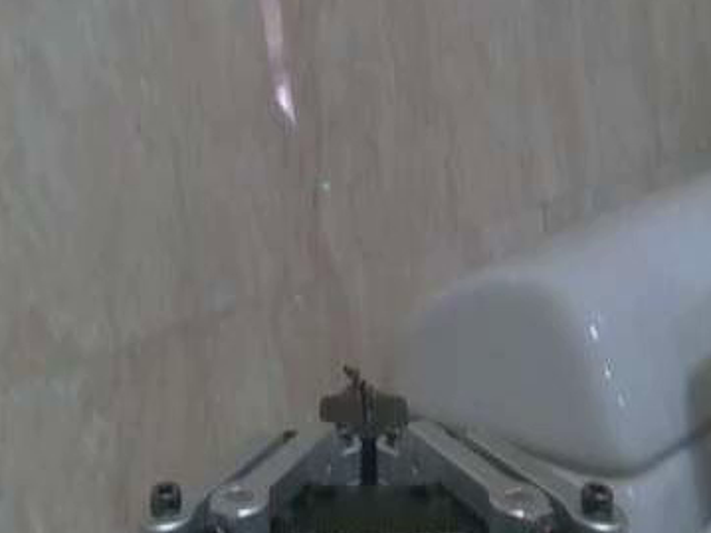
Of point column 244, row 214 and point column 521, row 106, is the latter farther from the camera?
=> Yes
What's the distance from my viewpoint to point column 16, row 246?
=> 10.4 inches
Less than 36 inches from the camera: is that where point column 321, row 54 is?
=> Yes
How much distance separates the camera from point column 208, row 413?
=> 12.0 inches
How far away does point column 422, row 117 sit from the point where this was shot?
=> 16.1 inches
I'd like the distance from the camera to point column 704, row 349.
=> 11.7 inches
